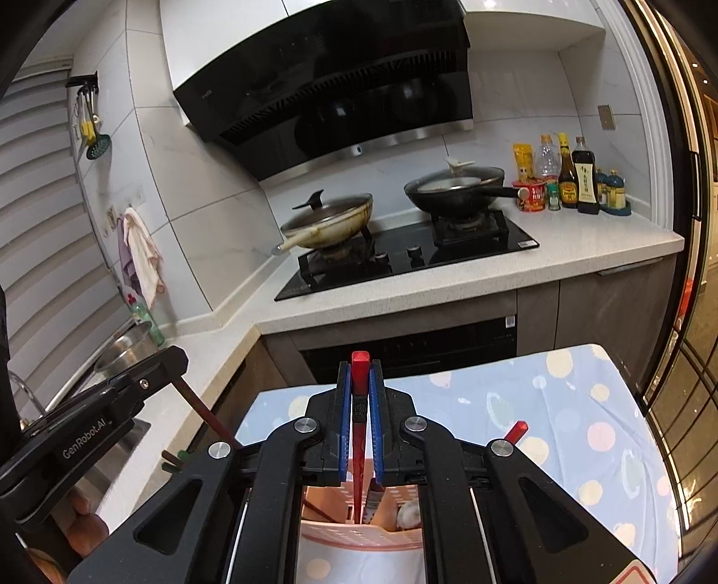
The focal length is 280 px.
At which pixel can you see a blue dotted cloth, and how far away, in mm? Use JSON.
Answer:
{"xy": [560, 426], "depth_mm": 279}

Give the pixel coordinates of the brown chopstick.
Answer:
(206,412)

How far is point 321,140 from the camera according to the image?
89.4 centimetres

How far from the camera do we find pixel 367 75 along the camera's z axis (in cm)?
63.6

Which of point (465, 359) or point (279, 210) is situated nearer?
point (465, 359)

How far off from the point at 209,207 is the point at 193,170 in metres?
0.14

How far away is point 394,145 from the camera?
950 millimetres

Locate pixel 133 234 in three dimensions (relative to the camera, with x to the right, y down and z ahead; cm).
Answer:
(-68.3, -20.2, 61.2)

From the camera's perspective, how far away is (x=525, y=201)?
0.82 m

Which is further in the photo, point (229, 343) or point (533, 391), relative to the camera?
point (229, 343)

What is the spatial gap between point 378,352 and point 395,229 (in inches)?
21.03

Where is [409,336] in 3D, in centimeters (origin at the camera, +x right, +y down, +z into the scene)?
(12.1, 8.5, 67.7)

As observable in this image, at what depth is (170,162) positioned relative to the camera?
612 mm

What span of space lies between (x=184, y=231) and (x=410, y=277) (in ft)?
2.12

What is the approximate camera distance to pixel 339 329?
2.282ft

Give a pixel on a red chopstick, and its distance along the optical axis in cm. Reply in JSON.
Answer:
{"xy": [361, 372], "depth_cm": 11.2}

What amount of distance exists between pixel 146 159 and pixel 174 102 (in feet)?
0.94

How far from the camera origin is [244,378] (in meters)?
0.64

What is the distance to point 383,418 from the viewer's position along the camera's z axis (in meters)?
0.08

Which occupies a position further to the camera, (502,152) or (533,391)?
(502,152)
